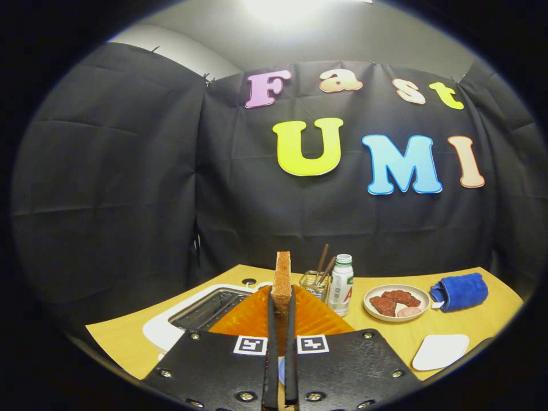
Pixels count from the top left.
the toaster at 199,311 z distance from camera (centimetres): 21.6
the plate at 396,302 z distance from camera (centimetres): 34.8
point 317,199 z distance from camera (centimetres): 69.8
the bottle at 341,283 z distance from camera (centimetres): 35.0
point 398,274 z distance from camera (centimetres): 57.4
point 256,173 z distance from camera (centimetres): 78.1
